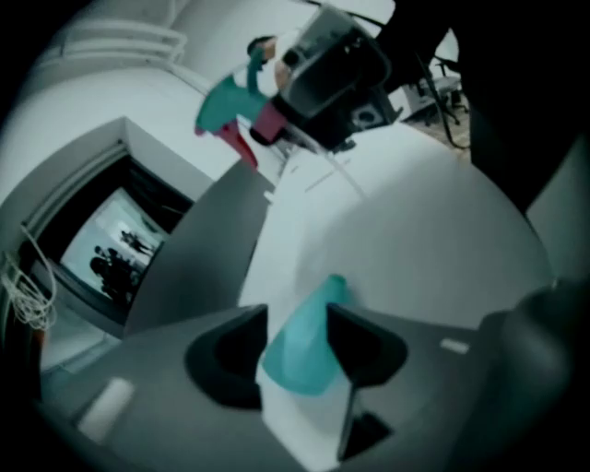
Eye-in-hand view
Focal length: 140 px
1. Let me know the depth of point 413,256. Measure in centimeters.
14.2 cm
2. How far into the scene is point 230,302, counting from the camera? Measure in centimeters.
33.0 cm
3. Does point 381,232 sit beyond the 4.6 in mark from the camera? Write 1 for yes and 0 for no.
1
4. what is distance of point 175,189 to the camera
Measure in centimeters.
66.5 cm
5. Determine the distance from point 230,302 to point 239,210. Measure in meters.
0.305 m
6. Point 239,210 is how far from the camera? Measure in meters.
0.468 m
